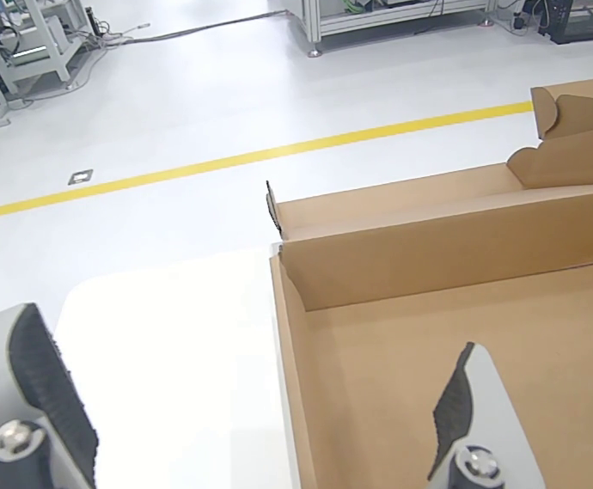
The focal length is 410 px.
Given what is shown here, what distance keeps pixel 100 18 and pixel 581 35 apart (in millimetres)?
4332

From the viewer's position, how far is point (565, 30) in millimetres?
2586

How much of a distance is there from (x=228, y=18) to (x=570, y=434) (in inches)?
167.18

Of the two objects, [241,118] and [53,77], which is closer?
[241,118]

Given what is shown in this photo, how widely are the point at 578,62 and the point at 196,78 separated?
2.230 meters

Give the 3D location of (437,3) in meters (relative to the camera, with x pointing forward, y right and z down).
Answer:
(2.881, 0.858, -1.475)

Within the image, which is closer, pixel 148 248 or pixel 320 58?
pixel 148 248

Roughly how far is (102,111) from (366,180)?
1.961 metres

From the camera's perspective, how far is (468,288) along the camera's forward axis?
14.24 inches

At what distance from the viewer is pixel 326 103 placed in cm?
238.7

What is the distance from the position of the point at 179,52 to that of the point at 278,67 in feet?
3.430

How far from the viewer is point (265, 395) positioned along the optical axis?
30.2cm

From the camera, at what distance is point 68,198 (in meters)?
1.998

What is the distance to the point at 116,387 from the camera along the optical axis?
313mm

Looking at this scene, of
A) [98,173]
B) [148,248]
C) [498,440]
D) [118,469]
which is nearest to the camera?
[498,440]

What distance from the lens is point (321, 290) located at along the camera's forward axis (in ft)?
1.149

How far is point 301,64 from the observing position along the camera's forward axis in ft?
9.385

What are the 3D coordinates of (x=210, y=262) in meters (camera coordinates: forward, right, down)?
(0.429, -0.090, 0.018)

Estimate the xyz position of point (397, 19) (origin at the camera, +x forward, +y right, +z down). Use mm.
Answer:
(2900, 622, -1392)

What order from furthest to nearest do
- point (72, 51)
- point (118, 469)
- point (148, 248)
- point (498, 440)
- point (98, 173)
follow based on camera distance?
point (72, 51) > point (98, 173) > point (148, 248) > point (118, 469) > point (498, 440)

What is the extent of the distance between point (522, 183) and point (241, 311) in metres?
0.400

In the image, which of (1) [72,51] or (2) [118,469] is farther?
(1) [72,51]

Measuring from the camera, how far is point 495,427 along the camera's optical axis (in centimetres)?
9.3
